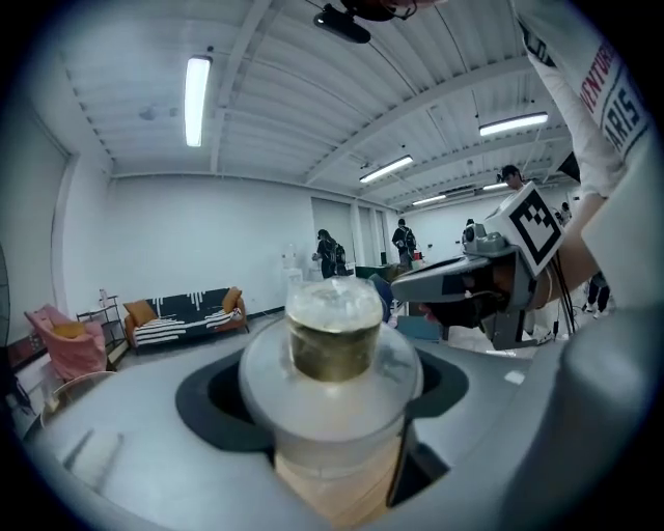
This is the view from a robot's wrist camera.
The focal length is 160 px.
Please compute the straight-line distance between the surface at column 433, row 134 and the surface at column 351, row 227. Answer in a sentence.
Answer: As the crow flies, the surface at column 433, row 134 to the surface at column 351, row 227 is 10.6 feet.
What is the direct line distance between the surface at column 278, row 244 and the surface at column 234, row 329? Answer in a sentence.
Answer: The surface at column 234, row 329 lies at a distance from the surface at column 278, row 244 of about 6.0 feet.
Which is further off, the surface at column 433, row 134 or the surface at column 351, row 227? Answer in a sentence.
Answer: Looking at the surface at column 433, row 134 and the surface at column 351, row 227, the one further back is the surface at column 351, row 227.
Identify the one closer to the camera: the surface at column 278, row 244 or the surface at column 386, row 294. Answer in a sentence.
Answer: In the depth comparison of the surface at column 278, row 244 and the surface at column 386, row 294, the closer one is the surface at column 386, row 294.
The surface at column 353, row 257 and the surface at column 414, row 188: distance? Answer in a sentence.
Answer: Going straight from the surface at column 353, row 257 to the surface at column 414, row 188 covers 9.9 feet.
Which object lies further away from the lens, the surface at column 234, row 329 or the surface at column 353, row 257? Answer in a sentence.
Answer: Of the surface at column 234, row 329 and the surface at column 353, row 257, the camera is farther from the surface at column 353, row 257.
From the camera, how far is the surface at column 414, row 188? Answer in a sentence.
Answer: Looking through the camera, the surface at column 414, row 188 is about 14.4 feet away.
